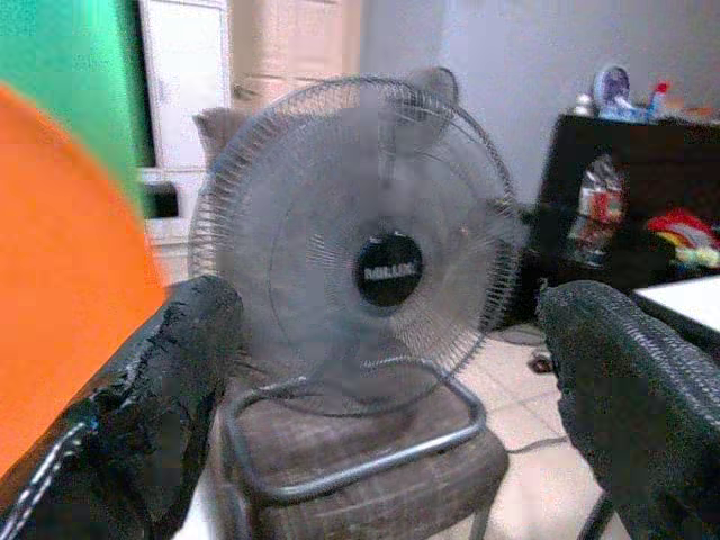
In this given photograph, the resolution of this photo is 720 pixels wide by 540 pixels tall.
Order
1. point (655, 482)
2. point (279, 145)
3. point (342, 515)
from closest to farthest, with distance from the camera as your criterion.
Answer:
point (655, 482) → point (279, 145) → point (342, 515)

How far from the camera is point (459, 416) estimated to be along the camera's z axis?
79.0cm

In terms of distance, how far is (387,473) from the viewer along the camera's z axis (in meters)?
0.716

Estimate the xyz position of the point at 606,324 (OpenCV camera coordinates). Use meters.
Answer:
(0.042, 0.010, 0.078)

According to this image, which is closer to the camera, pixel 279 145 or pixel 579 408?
pixel 579 408

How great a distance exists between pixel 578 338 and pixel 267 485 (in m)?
0.647

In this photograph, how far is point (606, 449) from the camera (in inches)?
3.04

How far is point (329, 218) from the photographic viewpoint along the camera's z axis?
1.665 feet

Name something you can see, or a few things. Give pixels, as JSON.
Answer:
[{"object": "fan", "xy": [371, 236]}]

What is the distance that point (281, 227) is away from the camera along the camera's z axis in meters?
0.503

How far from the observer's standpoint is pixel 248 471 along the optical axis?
0.637 meters

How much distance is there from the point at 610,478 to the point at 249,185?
0.453m

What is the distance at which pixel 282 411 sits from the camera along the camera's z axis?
2.425ft

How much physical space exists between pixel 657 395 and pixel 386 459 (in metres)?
0.699

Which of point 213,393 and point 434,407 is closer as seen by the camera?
point 213,393

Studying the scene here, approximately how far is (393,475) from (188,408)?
0.719 meters

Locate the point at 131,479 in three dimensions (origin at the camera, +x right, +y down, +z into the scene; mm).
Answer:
(-32, 30, 63)

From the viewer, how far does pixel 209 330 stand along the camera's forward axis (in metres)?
0.084
